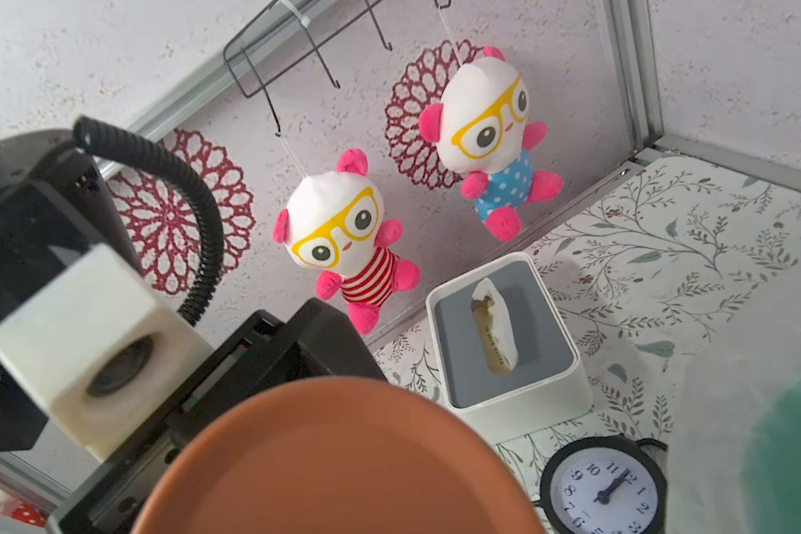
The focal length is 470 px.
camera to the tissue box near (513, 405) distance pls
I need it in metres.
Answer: ~0.431 m
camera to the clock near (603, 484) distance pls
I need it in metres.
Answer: ~0.363 m
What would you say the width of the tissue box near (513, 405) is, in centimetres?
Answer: ~12.5 cm
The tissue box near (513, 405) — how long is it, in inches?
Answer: ~7.5 in
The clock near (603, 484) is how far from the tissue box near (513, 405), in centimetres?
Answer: ~9.2 cm
